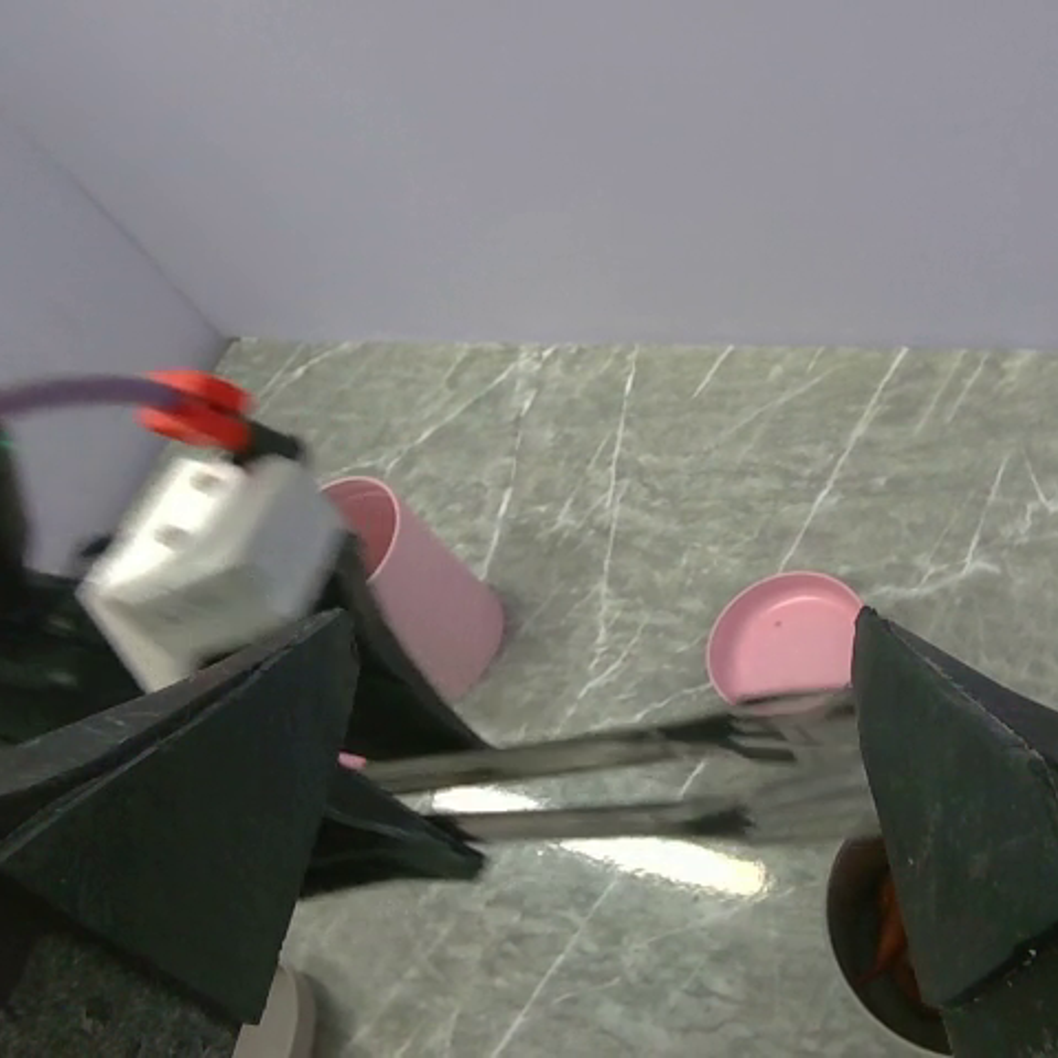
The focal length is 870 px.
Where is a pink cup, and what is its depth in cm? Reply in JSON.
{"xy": [426, 607], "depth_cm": 60.3}
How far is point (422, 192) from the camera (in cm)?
74.2
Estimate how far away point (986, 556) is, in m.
0.596
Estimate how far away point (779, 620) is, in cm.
61.4
